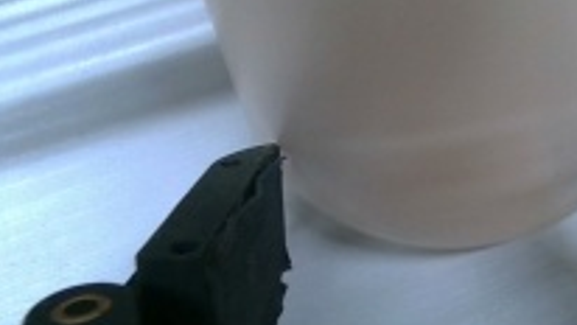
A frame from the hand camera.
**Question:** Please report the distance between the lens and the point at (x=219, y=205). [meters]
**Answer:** 0.079 m

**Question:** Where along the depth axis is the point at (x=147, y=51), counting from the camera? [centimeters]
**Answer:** 15.8 cm

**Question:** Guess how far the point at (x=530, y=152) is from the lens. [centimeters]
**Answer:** 8.2 cm

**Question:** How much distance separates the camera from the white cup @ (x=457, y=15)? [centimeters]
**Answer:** 6.2 cm

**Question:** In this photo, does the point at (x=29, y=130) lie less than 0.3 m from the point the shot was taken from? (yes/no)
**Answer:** Yes

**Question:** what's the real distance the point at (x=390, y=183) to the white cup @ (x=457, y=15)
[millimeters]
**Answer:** 35 mm

